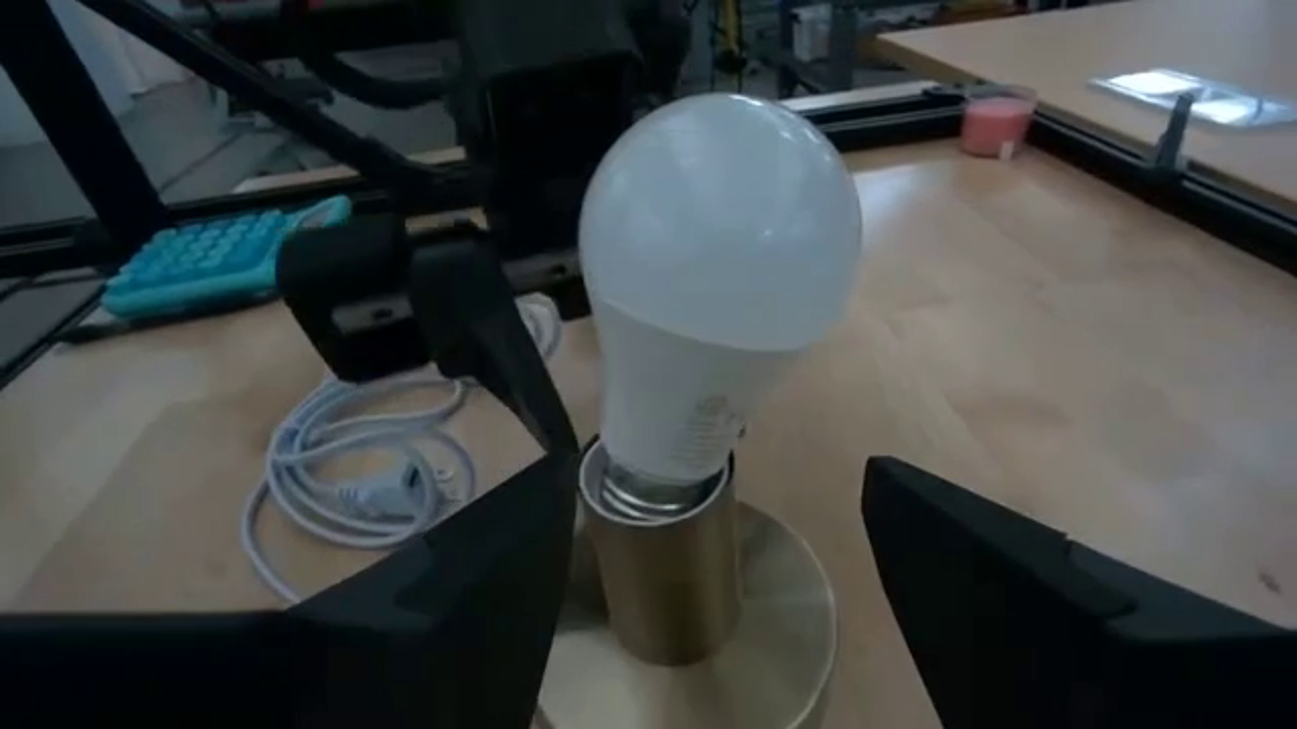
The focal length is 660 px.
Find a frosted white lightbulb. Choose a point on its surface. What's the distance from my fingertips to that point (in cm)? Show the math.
Where the fingertips would meet: pixel (717, 481), depth ~ 10.9 cm
Frosted white lightbulb: pixel (722, 205), depth ~ 9.9 cm
Forward = object depth - fingertip depth = 9.9 - 10.9 = -1.0 cm
Right of the fingertips ~ 0.0 cm
Down from the fingertips ~ -4.3 cm
Distance = sqrt(forward**2 + right**2 + down**2) = sqrt((-1.0)**2 + 0.0**2 + (-4.3)**2) = 4.4 cm
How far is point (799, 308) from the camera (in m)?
0.106
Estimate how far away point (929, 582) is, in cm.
8.5
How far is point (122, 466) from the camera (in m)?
0.318
